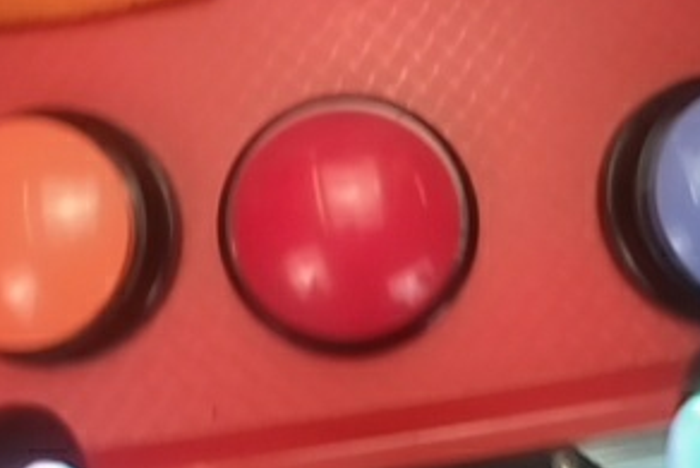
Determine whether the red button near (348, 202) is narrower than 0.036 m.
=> no
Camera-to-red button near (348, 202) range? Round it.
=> roughly 0.25 m
